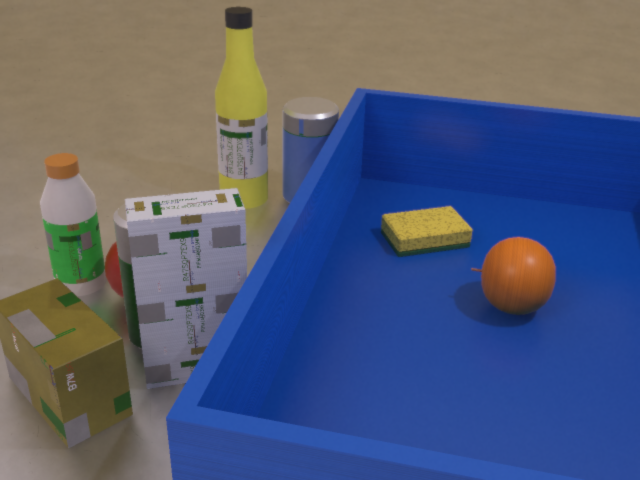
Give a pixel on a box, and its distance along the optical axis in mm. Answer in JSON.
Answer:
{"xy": [65, 361], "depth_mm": 557}

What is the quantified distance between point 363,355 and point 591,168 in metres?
0.42

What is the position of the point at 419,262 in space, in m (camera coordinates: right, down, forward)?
(0.108, 0.024, 0.829)

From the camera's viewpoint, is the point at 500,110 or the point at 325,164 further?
the point at 500,110

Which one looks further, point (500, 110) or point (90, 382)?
point (500, 110)

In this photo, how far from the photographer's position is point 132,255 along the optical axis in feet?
1.91

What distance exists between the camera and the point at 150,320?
61.5 cm

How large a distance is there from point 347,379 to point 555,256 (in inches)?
12.48

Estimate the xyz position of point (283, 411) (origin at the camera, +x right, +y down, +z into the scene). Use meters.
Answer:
(-0.030, 0.141, 0.628)

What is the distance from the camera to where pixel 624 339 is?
28.40 inches

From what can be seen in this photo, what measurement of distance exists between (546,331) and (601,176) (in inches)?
11.28

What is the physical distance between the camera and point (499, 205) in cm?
94.7

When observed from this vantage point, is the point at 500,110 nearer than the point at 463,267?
No

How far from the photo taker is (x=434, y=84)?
1.33 m

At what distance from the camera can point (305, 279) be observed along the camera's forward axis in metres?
0.74

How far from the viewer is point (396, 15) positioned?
1.73 m

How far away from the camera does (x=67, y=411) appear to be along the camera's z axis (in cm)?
57.4

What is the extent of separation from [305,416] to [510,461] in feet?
0.54
